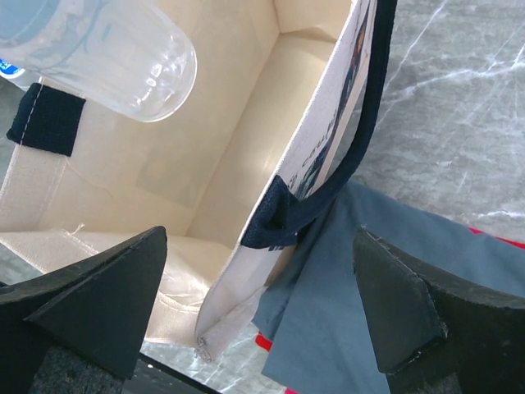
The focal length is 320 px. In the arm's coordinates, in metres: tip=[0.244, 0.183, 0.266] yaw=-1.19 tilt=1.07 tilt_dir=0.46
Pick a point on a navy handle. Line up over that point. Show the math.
Navy handle: at (281, 215)
Going straight down, the gripper lands at: (259, 236)
Error right in the picture ~ 0.010 m
Error up in the picture ~ 0.011 m
Picture right, in the arm's axes = (cos(yaw), sin(yaw)) = (cos(-1.19), sin(-1.19)) = (0.372, -0.928)
Picture up, in the arm's axes = (-sin(yaw), cos(yaw)) = (0.928, 0.372)
Move = error right * picture right + error up * picture up = 0.010 * (0.372, -0.928) + 0.011 * (0.928, 0.372) = (0.014, -0.005) m
Target = tip + move = (0.244, 0.183) + (0.014, -0.005) = (0.258, 0.178) m
Length of the move = sqrt(0.014**2 + (-0.005)**2) = 0.015 m
Lined up already (within 0.02 m)? 0.015 < 0.02, so yes
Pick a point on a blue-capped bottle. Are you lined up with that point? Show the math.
Blue-capped bottle: at (117, 52)
Going straight down, the gripper lands at: (259, 236)
Error right in the picture ~ -0.083 m
Error up in the picture ~ 0.105 m
Picture right, in the arm's axes = (cos(yaw), sin(yaw)) = (cos(-1.19), sin(-1.19)) = (0.372, -0.928)
Picture up, in the arm's axes = (-sin(yaw), cos(yaw)) = (0.928, 0.372)
Move = error right * picture right + error up * picture up = -0.083 * (0.372, -0.928) + 0.105 * (0.928, 0.372) = (0.067, 0.116) m
Target = tip + move = (0.244, 0.183) + (0.067, 0.116) = (0.311, 0.299) m
Length of the move = sqrt(0.067**2 + 0.116**2) = 0.134 m
Lined up (within 0.02 m)? 0.134 >= 0.02, so no
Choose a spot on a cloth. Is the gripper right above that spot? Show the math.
Cloth: at (310, 312)
Going straight down, the gripper lands at: (259, 236)
Error right in the picture ~ 0.014 m
Error up in the picture ~ -0.066 m
Picture right, in the arm's axes = (cos(yaw), sin(yaw)) = (cos(-1.19), sin(-1.19)) = (0.372, -0.928)
Picture up, in the arm's axes = (-sin(yaw), cos(yaw)) = (0.928, 0.372)
Move = error right * picture right + error up * picture up = 0.014 * (0.372, -0.928) + (-0.066) * (0.928, 0.372) = (-0.056, -0.038) m
Target = tip + move = (0.244, 0.183) + (-0.056, -0.038) = (0.188, 0.145) m
Length of the move = sqrt((-0.056)**2 + (-0.038)**2) = 0.068 m
Lined up (within 0.02 m)? 0.068 >= 0.02, so no
